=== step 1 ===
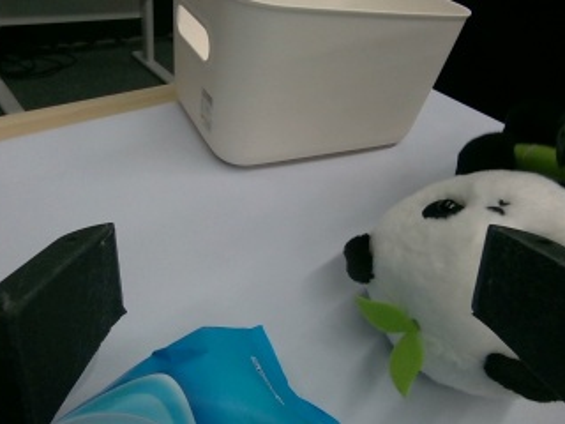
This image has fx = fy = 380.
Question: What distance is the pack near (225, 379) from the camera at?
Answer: 5.5 in

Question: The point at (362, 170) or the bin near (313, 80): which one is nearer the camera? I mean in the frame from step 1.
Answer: the bin near (313, 80)

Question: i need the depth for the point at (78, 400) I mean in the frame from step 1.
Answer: 7.5 in

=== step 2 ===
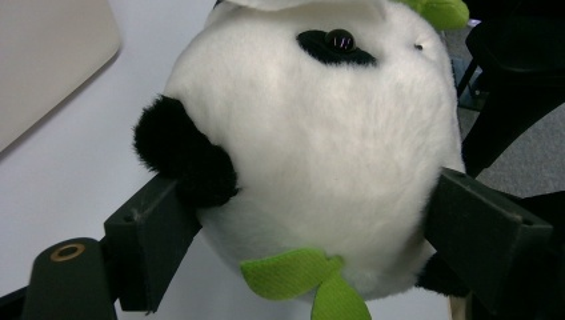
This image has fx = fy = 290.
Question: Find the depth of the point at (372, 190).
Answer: 3.1 in

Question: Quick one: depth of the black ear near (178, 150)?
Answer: 3.2 in

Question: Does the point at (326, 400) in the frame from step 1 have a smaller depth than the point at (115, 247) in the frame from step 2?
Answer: nope

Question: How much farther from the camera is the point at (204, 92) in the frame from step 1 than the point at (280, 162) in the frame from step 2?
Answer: 10.6 in

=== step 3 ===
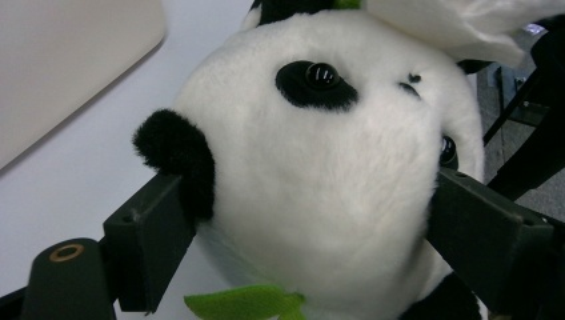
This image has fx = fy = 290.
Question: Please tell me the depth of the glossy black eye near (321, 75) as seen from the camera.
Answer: 3.2 in

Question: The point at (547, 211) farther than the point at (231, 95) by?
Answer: 36.3 in

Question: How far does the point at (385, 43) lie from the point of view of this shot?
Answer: 3.4 in

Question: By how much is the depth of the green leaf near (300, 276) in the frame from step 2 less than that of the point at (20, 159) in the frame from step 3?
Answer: 5.4 in

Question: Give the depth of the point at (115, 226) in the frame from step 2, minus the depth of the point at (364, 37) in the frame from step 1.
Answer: -10.0 in

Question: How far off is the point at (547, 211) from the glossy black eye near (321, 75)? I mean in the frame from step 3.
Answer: 51.8 in

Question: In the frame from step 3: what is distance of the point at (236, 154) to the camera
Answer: 3.2 in

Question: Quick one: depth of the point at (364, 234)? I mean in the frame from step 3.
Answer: 3.1 in

